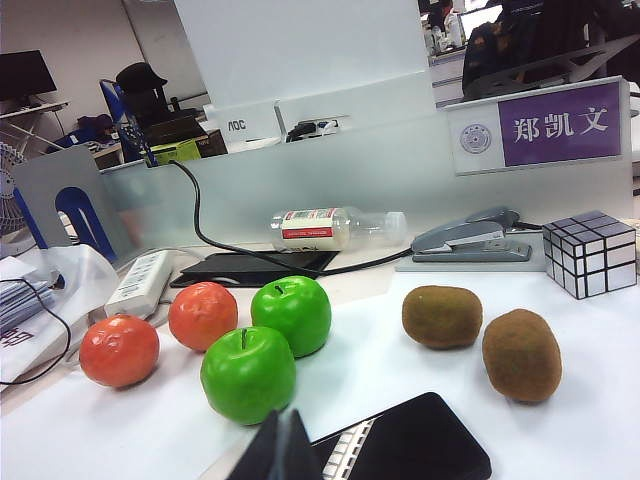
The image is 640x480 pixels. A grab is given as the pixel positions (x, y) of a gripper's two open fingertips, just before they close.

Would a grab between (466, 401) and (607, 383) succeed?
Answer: No

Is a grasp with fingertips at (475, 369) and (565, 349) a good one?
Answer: Yes

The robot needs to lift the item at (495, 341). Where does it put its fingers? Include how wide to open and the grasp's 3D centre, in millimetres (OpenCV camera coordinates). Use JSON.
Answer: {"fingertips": [[468, 362], [577, 359]], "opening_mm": 74, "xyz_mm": [144, 90, 337]}

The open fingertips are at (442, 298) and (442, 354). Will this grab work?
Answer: Yes

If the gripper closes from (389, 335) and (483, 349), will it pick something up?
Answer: No

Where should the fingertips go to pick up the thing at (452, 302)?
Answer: [[400, 317], [492, 326]]

